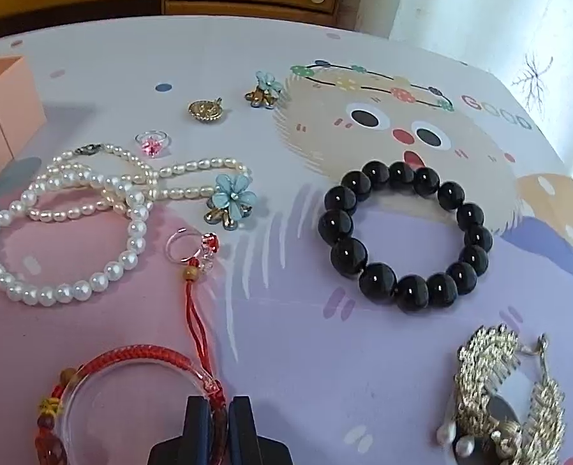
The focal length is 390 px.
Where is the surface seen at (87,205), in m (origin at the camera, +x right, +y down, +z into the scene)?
(-0.089, -0.015, 0.164)

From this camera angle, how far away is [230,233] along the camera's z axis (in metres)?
0.170

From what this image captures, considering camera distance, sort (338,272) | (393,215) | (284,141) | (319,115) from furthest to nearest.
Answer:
(319,115) > (284,141) > (393,215) > (338,272)

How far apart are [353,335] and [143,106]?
0.585ft

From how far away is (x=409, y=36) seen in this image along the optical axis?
0.441 metres

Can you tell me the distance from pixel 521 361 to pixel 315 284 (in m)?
0.109

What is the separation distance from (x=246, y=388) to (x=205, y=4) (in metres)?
0.785

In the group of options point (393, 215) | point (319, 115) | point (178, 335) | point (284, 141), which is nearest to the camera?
point (178, 335)

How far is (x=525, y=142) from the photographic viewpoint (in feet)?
0.974

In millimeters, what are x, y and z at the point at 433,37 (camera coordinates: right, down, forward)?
(189, -248, 423)

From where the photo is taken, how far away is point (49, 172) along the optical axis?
0.563ft

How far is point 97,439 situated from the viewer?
10.7 cm

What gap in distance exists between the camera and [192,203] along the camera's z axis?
178 mm

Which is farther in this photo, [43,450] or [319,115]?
[319,115]

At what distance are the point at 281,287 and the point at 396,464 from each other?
8.2 cm

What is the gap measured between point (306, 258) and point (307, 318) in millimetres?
29

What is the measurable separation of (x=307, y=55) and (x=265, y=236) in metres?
0.196

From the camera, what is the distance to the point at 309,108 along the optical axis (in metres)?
0.245

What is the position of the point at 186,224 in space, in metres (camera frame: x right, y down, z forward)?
(-0.043, -0.004, 0.170)

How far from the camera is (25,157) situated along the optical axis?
0.606 ft

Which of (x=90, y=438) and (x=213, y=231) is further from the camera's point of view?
(x=213, y=231)

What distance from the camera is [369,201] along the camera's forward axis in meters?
0.199

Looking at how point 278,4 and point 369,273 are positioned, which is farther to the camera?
point 278,4
